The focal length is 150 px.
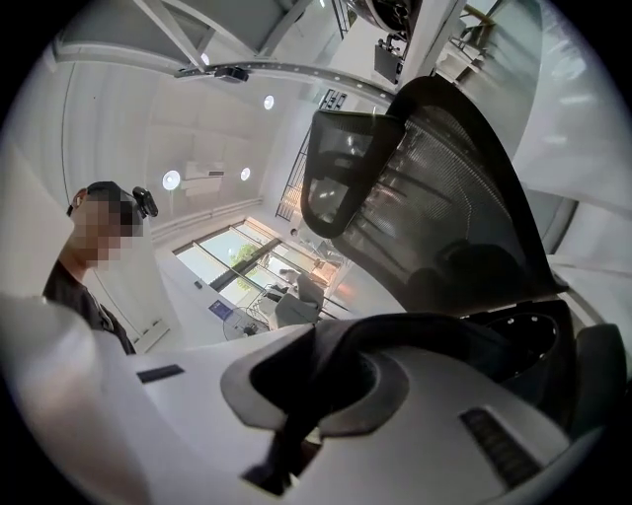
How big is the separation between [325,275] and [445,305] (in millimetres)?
4506

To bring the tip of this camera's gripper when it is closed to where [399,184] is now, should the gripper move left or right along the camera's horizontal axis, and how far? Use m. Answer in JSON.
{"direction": "right", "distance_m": 0.173}

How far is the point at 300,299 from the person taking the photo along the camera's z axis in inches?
61.11

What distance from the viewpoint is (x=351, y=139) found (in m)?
0.21

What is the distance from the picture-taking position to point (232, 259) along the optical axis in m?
4.33

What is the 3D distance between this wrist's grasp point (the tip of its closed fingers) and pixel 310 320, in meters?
1.46

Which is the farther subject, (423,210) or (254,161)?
(254,161)

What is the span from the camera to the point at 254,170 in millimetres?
5489

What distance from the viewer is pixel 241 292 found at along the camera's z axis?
3.65m

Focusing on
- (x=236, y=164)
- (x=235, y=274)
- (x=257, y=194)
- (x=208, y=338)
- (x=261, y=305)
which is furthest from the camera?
(x=257, y=194)

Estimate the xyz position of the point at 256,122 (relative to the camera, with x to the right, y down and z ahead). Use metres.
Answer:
(-2.236, -4.723, 4.132)

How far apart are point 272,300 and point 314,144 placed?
3.65m

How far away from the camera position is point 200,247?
12.913 ft

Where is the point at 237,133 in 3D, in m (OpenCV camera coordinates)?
(-2.715, -4.028, 3.849)

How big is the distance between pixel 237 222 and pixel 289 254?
2.67 meters

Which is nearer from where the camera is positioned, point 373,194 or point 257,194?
point 373,194

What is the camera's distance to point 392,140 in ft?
0.62

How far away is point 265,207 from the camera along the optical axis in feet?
22.17

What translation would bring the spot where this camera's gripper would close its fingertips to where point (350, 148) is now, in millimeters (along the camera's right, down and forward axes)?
(65, -243, 128)

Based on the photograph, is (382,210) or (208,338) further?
(208,338)

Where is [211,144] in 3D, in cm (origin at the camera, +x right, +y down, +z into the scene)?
(-323.1, -330.2, 334.6)

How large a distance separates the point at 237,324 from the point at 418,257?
132.03 inches

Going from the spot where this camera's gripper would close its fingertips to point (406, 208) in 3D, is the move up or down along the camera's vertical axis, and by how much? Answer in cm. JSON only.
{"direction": "up", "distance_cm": 14.9}

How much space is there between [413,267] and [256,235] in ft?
19.97

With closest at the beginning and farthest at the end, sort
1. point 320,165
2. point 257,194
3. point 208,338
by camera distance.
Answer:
point 320,165 → point 208,338 → point 257,194

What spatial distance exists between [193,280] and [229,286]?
3.177ft

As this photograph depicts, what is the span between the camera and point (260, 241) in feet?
18.24
